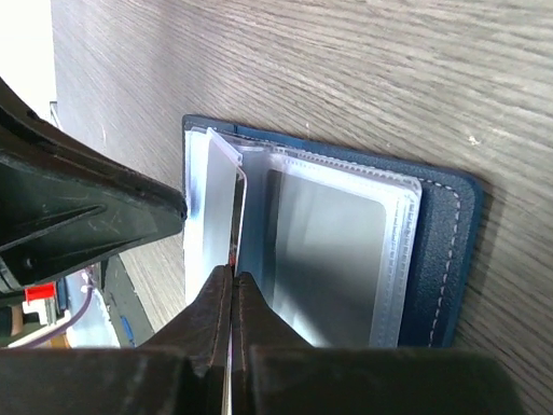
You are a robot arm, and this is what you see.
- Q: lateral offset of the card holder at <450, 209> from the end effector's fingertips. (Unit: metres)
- 0.048 metres to the right
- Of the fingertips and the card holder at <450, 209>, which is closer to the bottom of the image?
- the fingertips
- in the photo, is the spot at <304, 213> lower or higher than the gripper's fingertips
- higher
